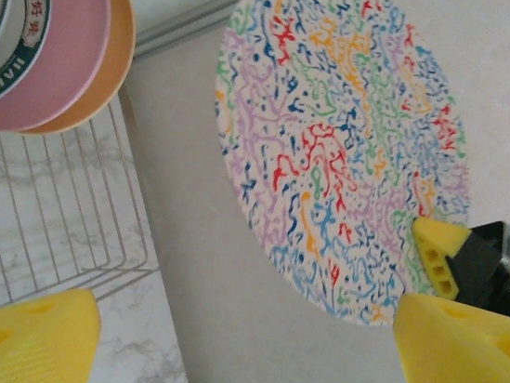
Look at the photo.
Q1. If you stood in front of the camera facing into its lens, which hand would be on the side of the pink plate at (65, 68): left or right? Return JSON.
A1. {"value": "right"}

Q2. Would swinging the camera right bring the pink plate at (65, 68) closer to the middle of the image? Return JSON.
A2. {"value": "no"}

